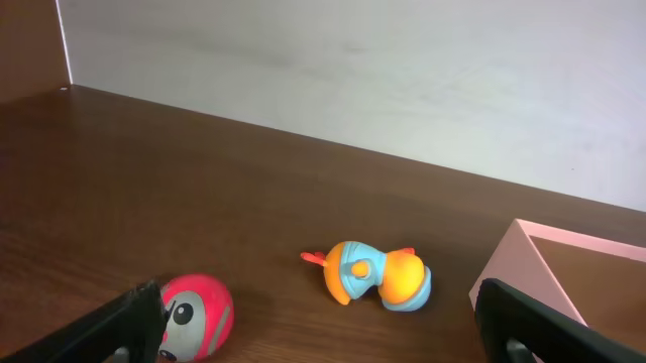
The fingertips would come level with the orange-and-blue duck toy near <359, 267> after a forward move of 150 mm.
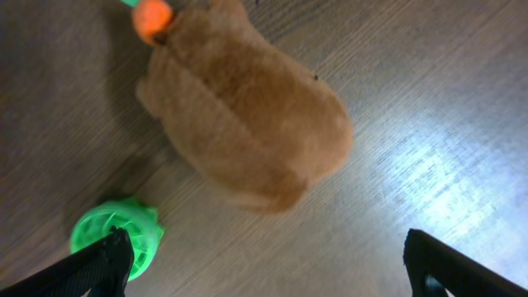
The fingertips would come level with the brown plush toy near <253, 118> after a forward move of 26 mm.
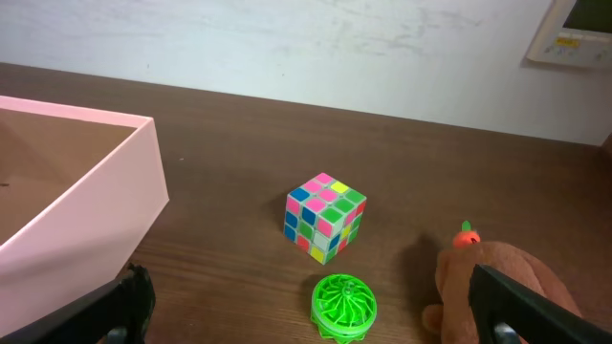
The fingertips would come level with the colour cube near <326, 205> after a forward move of 175 mm.
